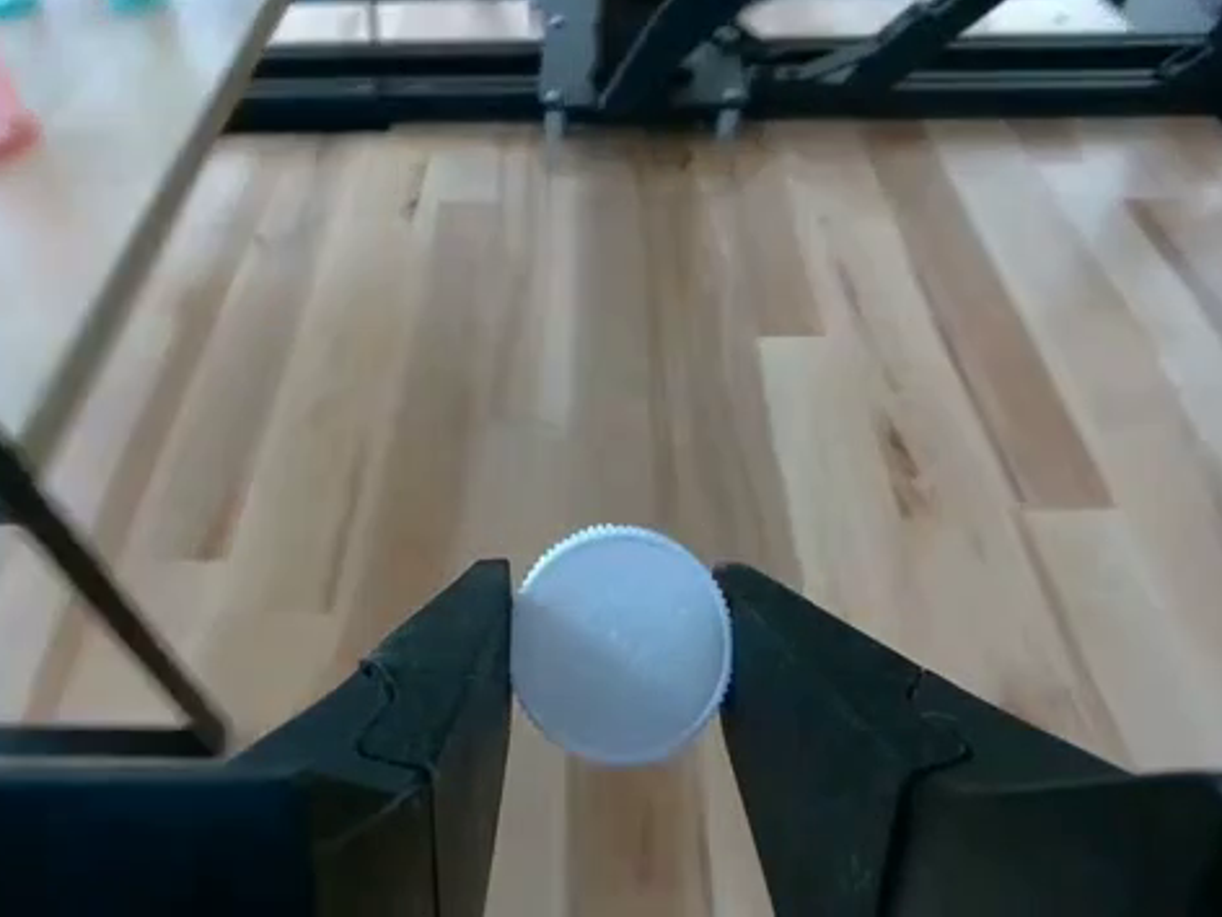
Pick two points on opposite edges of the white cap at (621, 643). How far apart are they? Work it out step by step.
Actual size: about 2.6 cm
Edge pixels: (613, 762), (630, 527)
Size in the image = sqrt((630 - 613)^2 + (762 - 527)^2) = 236 px
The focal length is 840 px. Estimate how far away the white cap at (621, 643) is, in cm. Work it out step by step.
Depth = focal length * actual size / size in the image = 840 * 2.6 / 236 = 9.3 cm
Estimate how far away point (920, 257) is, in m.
0.437
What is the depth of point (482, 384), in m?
0.386
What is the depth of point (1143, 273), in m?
0.425
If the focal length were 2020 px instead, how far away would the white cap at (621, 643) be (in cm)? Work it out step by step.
Depth = focal length * actual size / size in the image = 2020 * 2.6 / 236 = 22.3 cm
